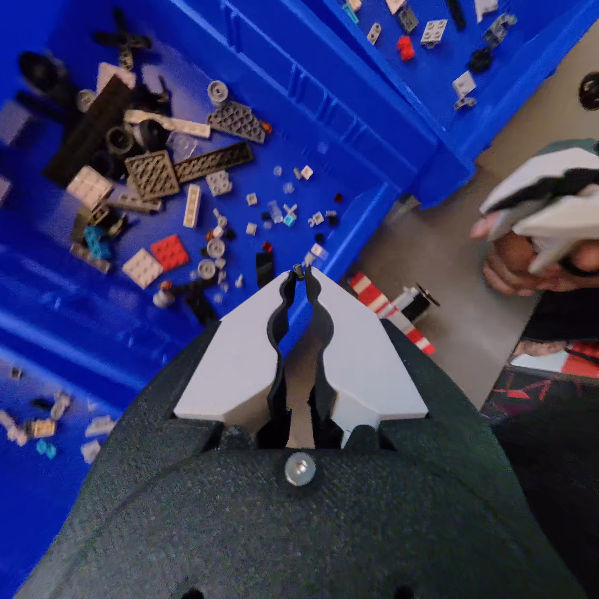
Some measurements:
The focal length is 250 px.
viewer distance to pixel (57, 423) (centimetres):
23.6
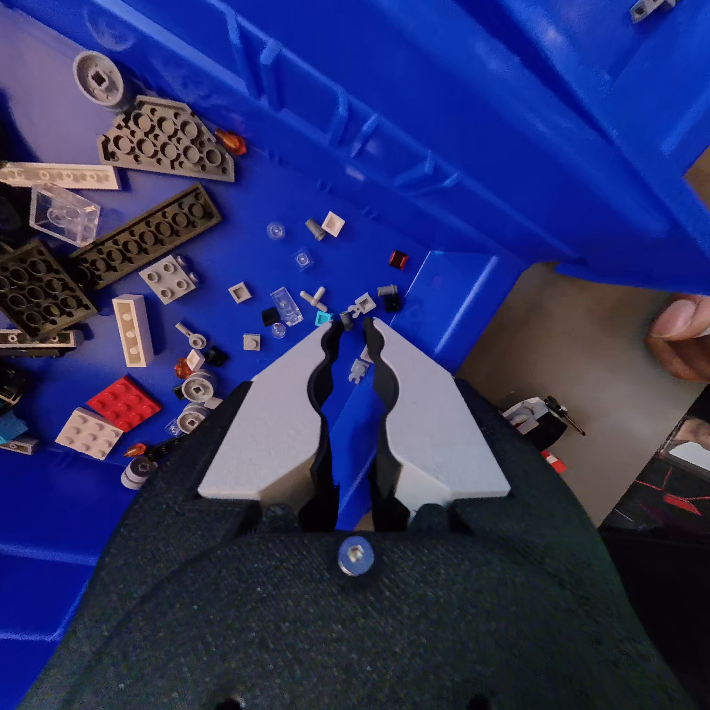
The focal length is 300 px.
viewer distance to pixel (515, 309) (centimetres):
17.5
